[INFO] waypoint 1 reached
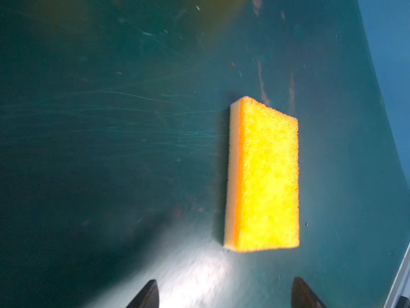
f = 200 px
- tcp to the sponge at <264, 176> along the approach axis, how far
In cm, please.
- Something like 8.2 cm.
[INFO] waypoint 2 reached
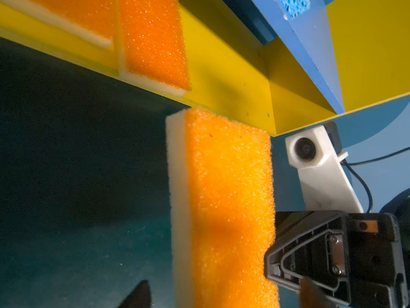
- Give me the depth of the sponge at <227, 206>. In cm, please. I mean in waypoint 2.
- The depth is 10.8 cm.
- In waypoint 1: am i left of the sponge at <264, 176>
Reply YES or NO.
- YES
